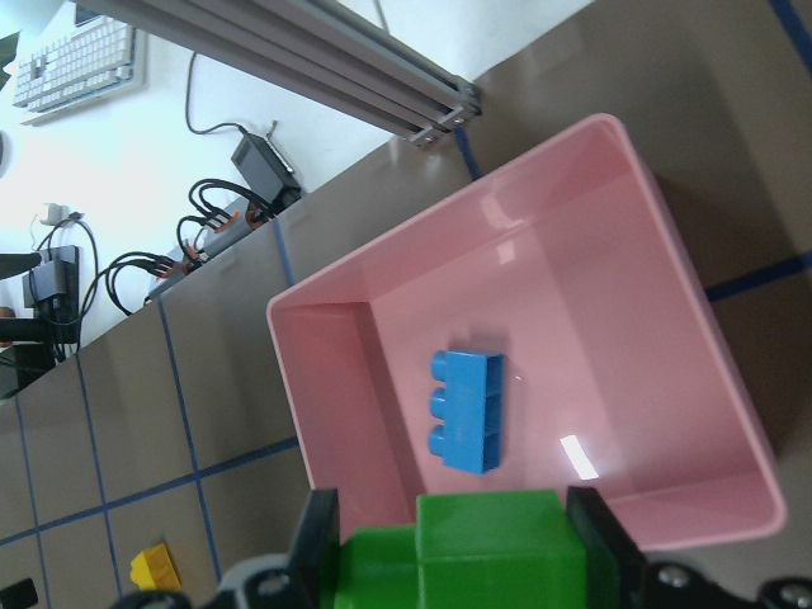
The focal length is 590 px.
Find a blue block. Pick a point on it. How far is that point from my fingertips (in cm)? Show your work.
Where the fingertips would meet: at (452, 518), depth: about 16.0 cm
Blue block: at (466, 440), depth: about 46.7 cm
Forward = object depth - fingertip depth = 46.7 - 16.0 = 30.7 cm
Right of the fingertips: about 3.4 cm
Down from the fingertips: about 4.9 cm
Total distance = sqrt(forward^2 + right^2 + down^2) = sqrt(30.7^2 + 3.4^2 + 4.9^2) = 31.3 cm
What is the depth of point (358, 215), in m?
0.574
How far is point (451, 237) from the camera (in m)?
0.457
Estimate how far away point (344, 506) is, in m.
0.485
